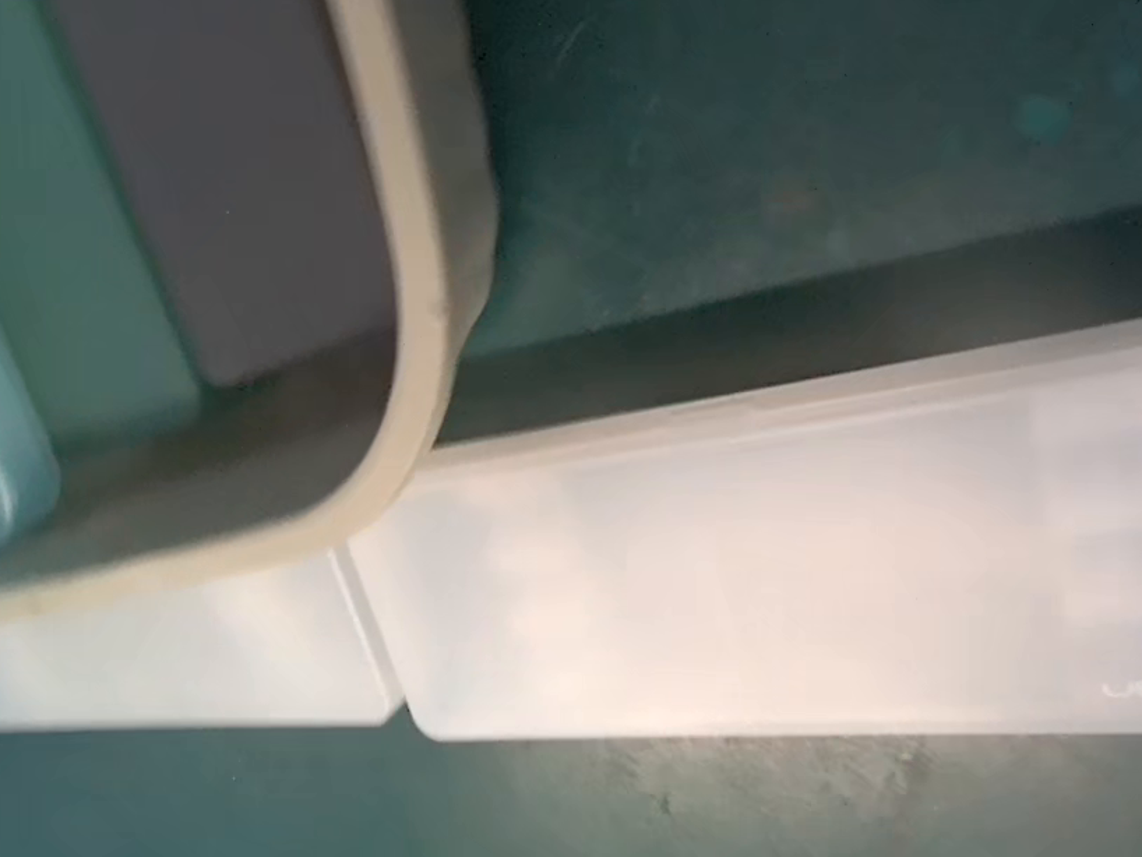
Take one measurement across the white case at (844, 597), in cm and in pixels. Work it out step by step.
Physical span ≈ 7.0 cm
Edge pixels: (829, 378), (854, 732)
Span in the image = √((854 − 829)² + (732 − 378)²) = 355 px
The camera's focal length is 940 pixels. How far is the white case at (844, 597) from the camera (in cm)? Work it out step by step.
Depth = focal length × physical span / span in the image = 940 × 7.0 / 355 = 18.5 cm
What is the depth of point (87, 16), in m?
0.20
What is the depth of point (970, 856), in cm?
22.4
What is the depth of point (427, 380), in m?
0.16
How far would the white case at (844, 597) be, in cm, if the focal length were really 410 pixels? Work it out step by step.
Depth = focal length × physical span / span in the image = 410 × 7.0 / 355 = 8.1 cm
